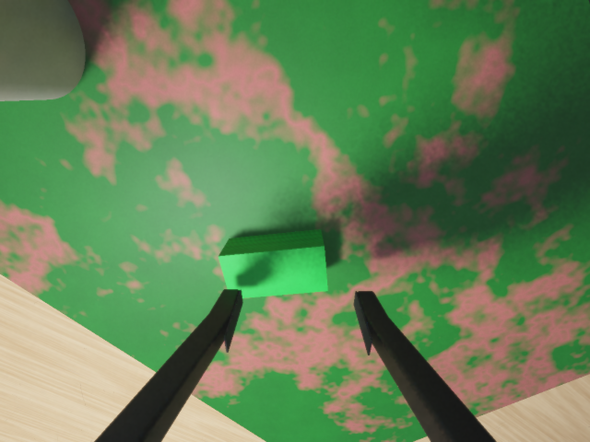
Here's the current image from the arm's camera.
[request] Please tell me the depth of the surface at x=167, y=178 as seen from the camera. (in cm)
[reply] about 13.3 cm
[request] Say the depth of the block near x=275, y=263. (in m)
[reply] about 0.129 m
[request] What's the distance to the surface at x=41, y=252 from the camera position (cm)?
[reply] about 15.4 cm
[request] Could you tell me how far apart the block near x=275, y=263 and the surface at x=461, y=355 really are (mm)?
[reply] about 176 mm
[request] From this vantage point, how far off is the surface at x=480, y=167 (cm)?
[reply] about 12.8 cm
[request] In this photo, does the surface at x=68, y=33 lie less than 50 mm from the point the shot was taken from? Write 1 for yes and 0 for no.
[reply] 0
